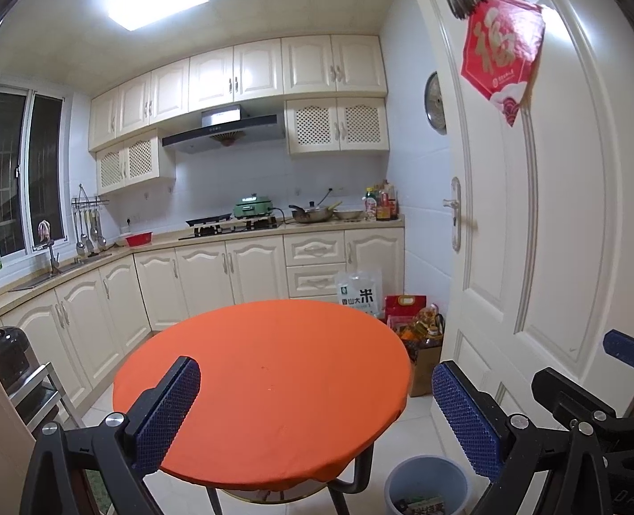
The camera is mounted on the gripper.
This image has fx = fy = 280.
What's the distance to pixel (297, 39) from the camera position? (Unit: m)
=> 1.680
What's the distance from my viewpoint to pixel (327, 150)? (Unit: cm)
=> 197.2
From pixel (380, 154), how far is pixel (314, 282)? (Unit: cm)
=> 118.8
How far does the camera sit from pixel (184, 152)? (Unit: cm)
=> 222.4
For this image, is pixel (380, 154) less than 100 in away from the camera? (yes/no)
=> yes
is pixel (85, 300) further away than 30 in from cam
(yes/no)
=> yes
